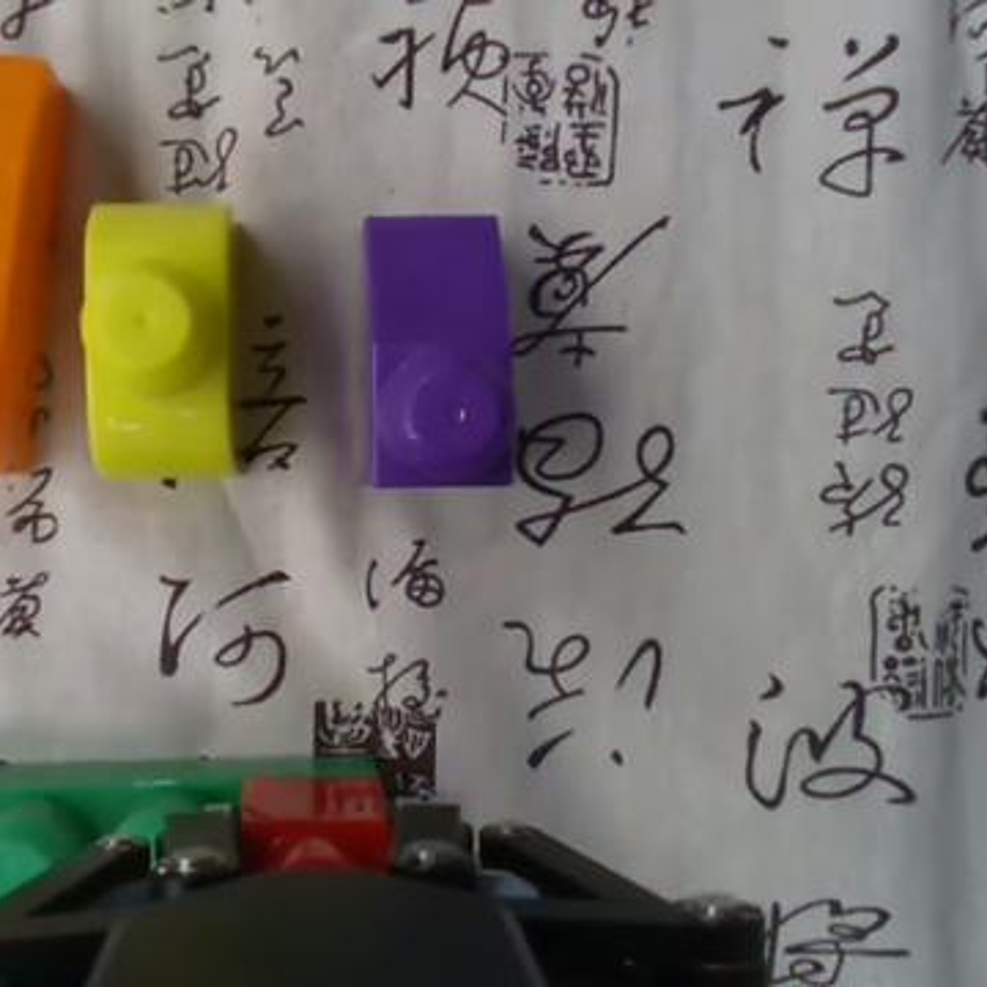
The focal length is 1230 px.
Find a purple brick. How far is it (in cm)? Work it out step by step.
Position in the image: (434, 270)
Opposite edges: (374, 353), (511, 349)
Apparent size = sqrt((511 - 374)^2 + (353 - 349)^2) = 137 px
Actual size: about 2.9 cm
Distance = focal length * actual size / apparent size = 1230 * 2.9 / 137 = 26.0 cm
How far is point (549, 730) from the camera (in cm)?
29.9
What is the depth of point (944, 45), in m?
0.299
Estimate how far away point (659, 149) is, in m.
0.299
